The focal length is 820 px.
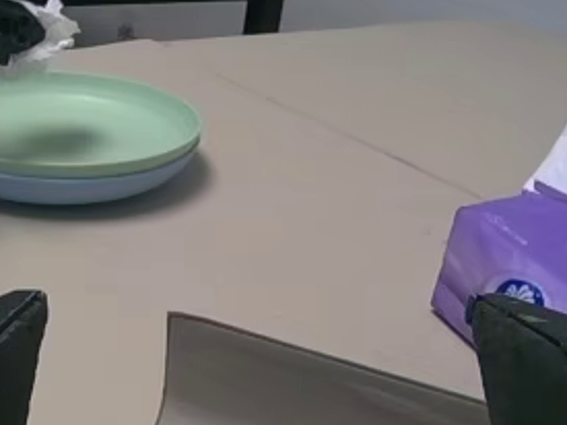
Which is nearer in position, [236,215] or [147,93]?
[236,215]

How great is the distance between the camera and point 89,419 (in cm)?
29.8

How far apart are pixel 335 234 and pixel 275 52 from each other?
450 millimetres

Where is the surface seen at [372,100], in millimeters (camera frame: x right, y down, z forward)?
(79, -104, 772)

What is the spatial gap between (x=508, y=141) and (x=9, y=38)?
1.436 ft

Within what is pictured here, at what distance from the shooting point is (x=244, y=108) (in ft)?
2.268

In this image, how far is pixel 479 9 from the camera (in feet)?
5.403

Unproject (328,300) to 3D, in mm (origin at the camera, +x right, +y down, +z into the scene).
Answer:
(22, 44, 417)

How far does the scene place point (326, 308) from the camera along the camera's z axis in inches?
16.03

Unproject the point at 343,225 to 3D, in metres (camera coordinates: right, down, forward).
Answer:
(0.035, 0.008, 0.501)

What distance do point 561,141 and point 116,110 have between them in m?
0.309

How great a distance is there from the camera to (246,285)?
41.5cm

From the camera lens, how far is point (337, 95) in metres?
0.770

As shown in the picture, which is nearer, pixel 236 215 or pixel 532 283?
pixel 532 283

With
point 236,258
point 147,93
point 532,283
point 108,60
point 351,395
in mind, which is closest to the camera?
point 351,395

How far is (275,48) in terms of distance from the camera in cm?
90.9

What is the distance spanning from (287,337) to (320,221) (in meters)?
0.138

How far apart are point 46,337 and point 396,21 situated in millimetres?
1572

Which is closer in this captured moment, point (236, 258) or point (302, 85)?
point (236, 258)

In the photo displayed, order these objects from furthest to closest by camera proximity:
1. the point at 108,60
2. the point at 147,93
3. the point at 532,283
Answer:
the point at 108,60 → the point at 147,93 → the point at 532,283

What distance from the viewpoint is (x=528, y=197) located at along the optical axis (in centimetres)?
40.8

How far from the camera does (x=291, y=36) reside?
979mm

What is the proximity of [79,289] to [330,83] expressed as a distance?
18.81 inches
